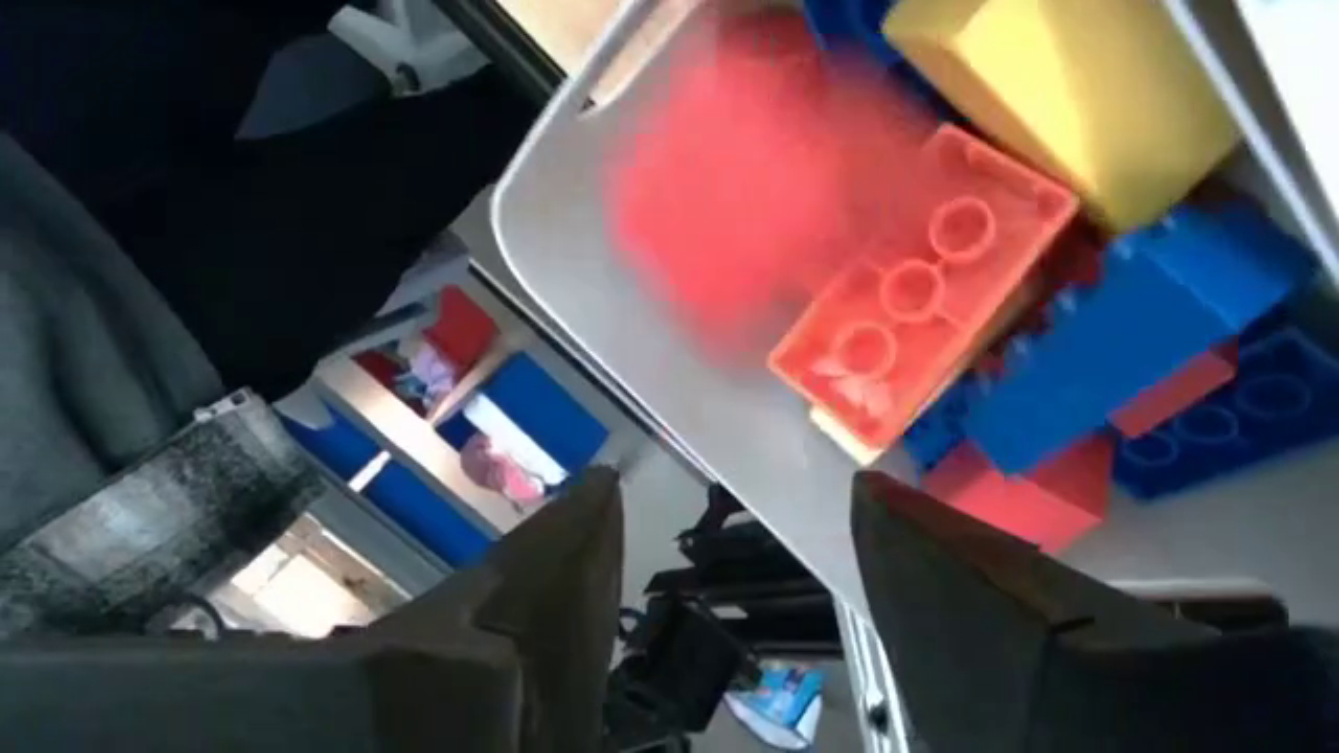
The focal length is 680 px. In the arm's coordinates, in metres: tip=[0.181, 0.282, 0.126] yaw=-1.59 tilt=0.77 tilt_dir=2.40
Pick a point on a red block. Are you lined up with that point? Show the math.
Red block: at (1210, 373)
Where the gripper would land if it went straight down: (918, 241)
Error right in the image ~ 0.065 m
Error up in the image ~ -0.014 m
Image right, in the arm's axes = (cos(yaw), sin(yaw)) = (cos(-1.59), sin(-1.59)) = (-0.019, -1.000)
Image up, in the arm's axes = (-sin(yaw), cos(yaw)) = (1.000, -0.019)
Move = error right * image right + error up * image up = 0.065 * (-0.019, -1.000) + (-0.014) * (1.000, -0.019) = (-0.015, -0.065) m
New position = tip + move = (0.181, 0.282) + (-0.015, -0.065) = (0.166, 0.217) m
Distance to move = sqrt((-0.015)**2 + (-0.065)**2) = 0.067 m
Lined up (within 0.02 m)? 0.067 >= 0.02, so no
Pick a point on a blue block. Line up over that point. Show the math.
Blue block: at (1206, 268)
Where the gripper would land if it went straight down: (918, 241)
Error right in the image ~ 0.049 m
Error up in the image ~ 0.016 m (measured in the arm's xy plane; from this camera angle, the point appears below the landing spot)
Image right, in the arm's axes = (cos(yaw), sin(yaw)) = (cos(-1.59), sin(-1.59)) = (-0.019, -1.000)
Image up, in the arm's axes = (-sin(yaw), cos(yaw)) = (1.000, -0.019)
Move = error right * image right + error up * image up = 0.049 * (-0.019, -1.000) + 0.016 * (1.000, -0.019) = (0.015, -0.049) m
New position = tip + move = (0.181, 0.282) + (0.015, -0.049) = (0.196, 0.233) m
Distance to move = sqrt(0.015**2 + (-0.049)**2) = 0.051 m
Lined up before the move (within 0.02 m)? 0.051 >= 0.02, so no
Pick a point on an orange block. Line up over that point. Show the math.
Orange block: at (881, 344)
Where the gripper would land if it went straight down: (918, 241)
Error right in the image ~ 0.002 m
Error up in the image ~ -0.020 m
Image right, in the arm's axes = (cos(yaw), sin(yaw)) = (cos(-1.59), sin(-1.59)) = (-0.019, -1.000)
Image up, in the arm's axes = (-sin(yaw), cos(yaw)) = (1.000, -0.019)
Move = error right * image right + error up * image up = 0.002 * (-0.019, -1.000) + (-0.020) * (1.000, -0.019) = (-0.020, -0.002) m
New position = tip + move = (0.181, 0.282) + (-0.020, -0.002) = (0.161, 0.280) m
Distance to move = sqrt((-0.020)**2 + (-0.002)**2) = 0.02010 m
Lined up before the move (within 0.02 m)? 0.02010 >= 0.02, so no
